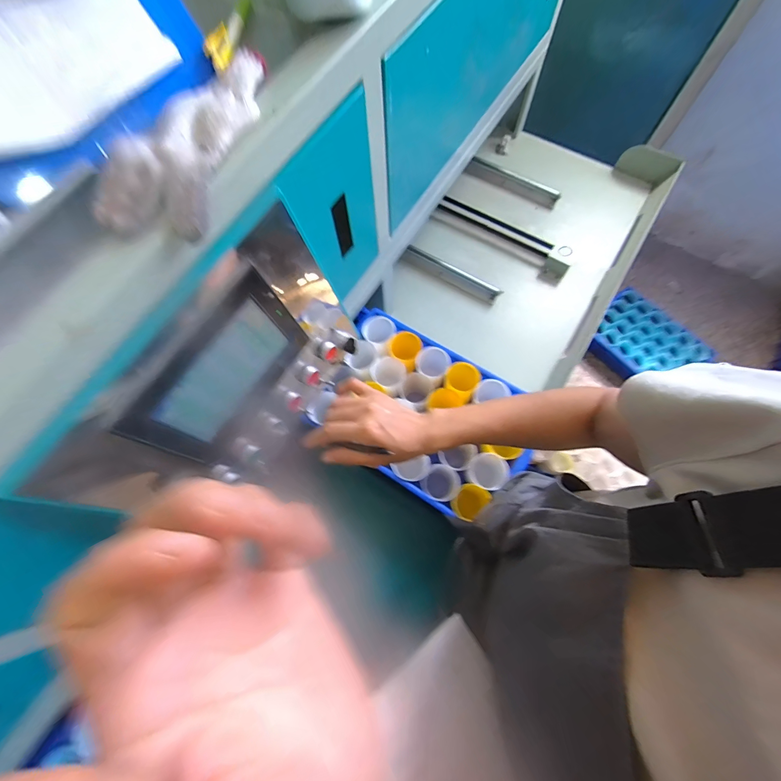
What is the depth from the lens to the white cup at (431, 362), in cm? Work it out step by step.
Opposite edges: (418, 354), (447, 370)
Real size across the view: about 6.8 cm
Apparent size = sqrt((447 - 418)^2 + (370 - 354)^2) = 33 px
Focal length: about 360 px
Depth = focal length * real size / apparent size = 360 * 6.8 / 33 = 74.2 cm
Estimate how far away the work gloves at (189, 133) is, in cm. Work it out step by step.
Opposite edges: (254, 51), (172, 232)
Real size across the view: about 17.5 cm
Apparent size = sqrt((254 - 172)^2 + (232 - 51)^2) = 199 px
Depth = focal length * real size / apparent size = 360 * 17.5 / 199 = 31.7 cm
